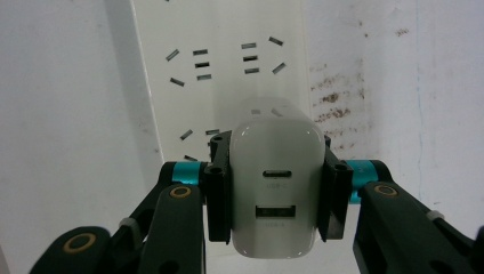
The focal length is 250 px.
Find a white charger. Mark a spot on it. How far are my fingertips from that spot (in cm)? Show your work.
Where the fingertips would meet: pixel (261, 151), depth ~ 11.2 cm
White charger: pixel (275, 194), depth ~ 8.3 cm
Ahead = object depth - fingertip depth = 8.3 - 11.2 = -2.9 cm
Right of the fingertips ~ 0.3 cm
Down from the fingertips ~ 1.3 cm
Straight-line distance = sqrt(ahead**2 + right**2 + down**2) = sqrt((-2.9)**2 + 0.3**2 + 1.3**2) = 3.2 cm
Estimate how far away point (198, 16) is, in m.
0.12
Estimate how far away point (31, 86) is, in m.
0.15
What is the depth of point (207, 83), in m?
0.13
